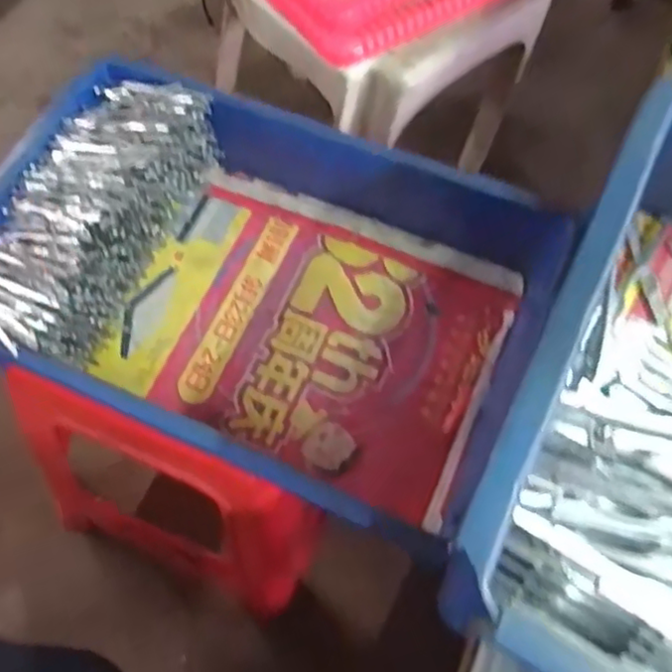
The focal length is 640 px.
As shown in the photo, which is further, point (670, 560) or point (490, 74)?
point (490, 74)

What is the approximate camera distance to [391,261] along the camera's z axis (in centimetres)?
56.7

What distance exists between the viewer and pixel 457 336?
0.541m

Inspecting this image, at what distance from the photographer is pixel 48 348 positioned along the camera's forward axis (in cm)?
42.2

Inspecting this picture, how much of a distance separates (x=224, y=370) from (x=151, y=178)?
0.528 feet

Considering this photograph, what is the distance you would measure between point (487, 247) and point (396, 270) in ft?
0.249

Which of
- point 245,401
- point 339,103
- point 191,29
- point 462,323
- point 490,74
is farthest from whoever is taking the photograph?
point 191,29

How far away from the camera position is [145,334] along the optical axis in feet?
1.663

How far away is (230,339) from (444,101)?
72.6 cm

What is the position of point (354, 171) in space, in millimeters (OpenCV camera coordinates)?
(12, -140, 568)

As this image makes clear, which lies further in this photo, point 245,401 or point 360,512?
point 245,401

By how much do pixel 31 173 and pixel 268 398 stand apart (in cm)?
25.8

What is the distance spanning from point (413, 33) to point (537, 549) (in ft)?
2.447

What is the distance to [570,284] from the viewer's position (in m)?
0.278

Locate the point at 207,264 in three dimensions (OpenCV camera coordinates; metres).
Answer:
(-0.111, -0.060, 0.539)

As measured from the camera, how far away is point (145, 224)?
51.4 cm

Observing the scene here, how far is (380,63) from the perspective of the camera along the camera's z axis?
2.708ft

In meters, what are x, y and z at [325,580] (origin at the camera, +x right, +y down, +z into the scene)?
(-0.020, 0.358, 0.930)

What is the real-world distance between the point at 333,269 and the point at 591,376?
276 millimetres

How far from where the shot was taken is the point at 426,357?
0.529m

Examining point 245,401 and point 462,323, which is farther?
point 462,323

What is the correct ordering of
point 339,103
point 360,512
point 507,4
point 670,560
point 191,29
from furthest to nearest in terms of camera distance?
point 191,29
point 507,4
point 339,103
point 360,512
point 670,560

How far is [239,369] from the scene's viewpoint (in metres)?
0.502
